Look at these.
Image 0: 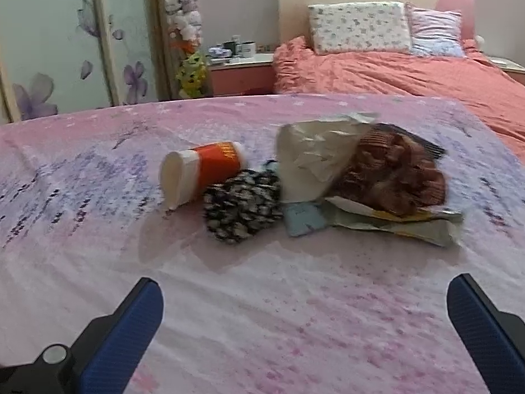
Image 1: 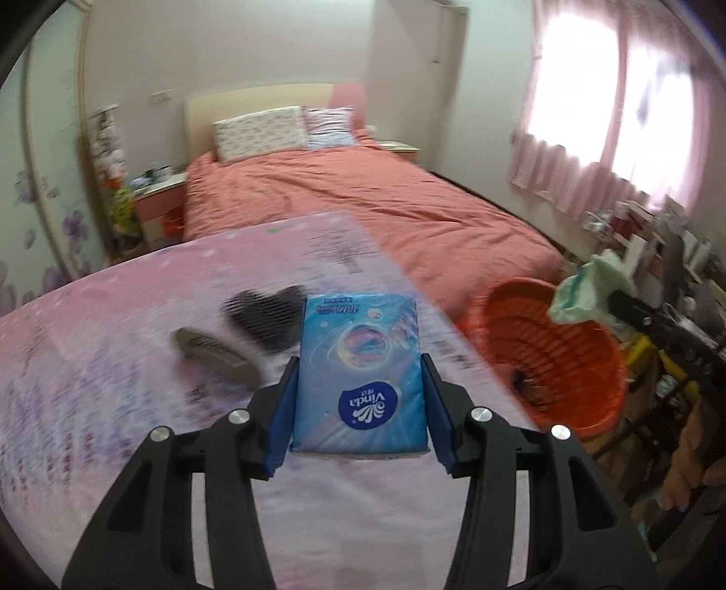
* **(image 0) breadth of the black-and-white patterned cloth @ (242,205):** 0.054m
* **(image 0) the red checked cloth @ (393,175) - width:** 0.090m
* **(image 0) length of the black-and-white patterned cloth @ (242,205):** 0.079m
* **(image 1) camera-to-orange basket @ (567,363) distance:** 0.383m
